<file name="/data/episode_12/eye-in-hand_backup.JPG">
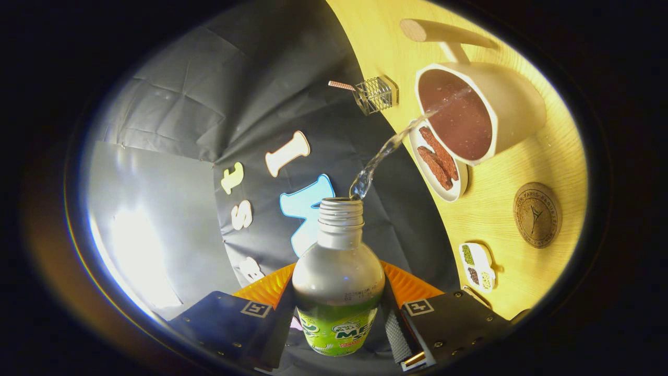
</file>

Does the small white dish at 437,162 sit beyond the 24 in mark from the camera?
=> nope
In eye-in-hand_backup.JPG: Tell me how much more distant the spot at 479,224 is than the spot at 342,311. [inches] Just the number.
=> 6.4
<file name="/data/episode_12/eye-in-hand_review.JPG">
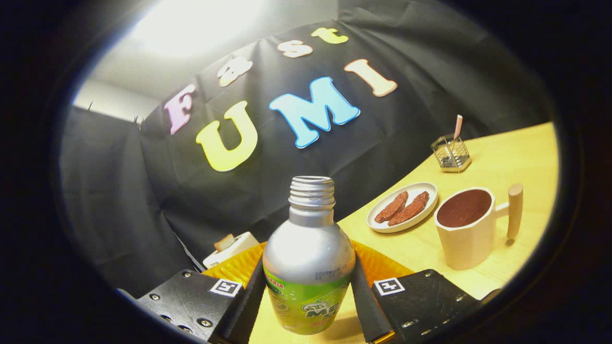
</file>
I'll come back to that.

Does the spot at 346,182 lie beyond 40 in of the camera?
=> nope
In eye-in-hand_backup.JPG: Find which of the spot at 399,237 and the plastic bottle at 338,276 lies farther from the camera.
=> spot at 399,237
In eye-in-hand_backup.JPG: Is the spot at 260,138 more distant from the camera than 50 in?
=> nope
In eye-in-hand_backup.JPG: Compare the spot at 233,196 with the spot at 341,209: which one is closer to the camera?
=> spot at 341,209
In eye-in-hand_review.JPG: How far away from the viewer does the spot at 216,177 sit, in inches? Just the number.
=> 26.7
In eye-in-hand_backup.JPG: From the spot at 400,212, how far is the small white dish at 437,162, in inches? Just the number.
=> 11.9
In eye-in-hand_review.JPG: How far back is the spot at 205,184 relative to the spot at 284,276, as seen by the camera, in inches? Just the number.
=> 23.4
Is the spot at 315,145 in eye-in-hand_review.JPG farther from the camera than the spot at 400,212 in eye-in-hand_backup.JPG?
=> yep
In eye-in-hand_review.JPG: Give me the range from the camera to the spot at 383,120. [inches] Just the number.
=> 26.1
